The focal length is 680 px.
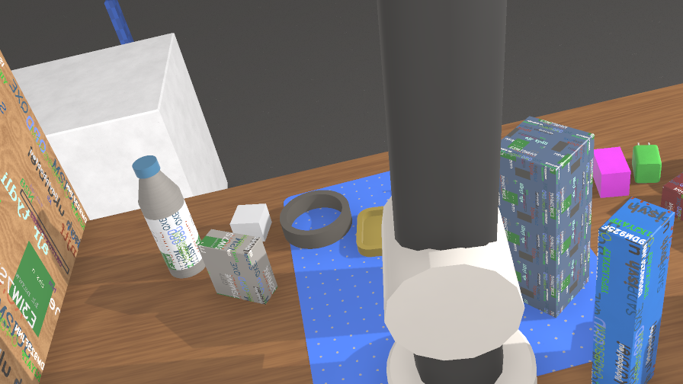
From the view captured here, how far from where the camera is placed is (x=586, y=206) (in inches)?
26.79

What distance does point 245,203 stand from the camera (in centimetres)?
99.5

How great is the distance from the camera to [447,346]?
555 millimetres

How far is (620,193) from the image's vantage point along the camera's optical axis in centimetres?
85.1

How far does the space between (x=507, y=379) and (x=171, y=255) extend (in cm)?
44.7

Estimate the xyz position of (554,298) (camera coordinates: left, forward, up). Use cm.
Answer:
(-22.0, 70.3, -11.0)

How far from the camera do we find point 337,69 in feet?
9.320

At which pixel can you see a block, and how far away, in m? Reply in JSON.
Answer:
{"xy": [610, 172], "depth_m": 0.836}

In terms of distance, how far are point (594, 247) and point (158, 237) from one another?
52.5cm

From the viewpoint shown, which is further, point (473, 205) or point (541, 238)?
point (541, 238)

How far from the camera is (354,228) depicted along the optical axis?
0.902 meters

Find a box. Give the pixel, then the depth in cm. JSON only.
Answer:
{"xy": [630, 292], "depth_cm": 53.8}

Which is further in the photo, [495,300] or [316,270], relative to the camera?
[316,270]

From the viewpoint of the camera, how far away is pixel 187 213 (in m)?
0.855

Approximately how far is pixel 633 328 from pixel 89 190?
1438mm

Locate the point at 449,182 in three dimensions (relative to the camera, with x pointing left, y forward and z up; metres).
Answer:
(-0.076, 0.478, 0.007)

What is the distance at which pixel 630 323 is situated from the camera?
0.557 metres

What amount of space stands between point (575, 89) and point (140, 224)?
1807mm

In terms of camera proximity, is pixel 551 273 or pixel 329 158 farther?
pixel 329 158

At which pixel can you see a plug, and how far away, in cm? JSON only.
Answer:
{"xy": [646, 164], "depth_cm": 84.6}
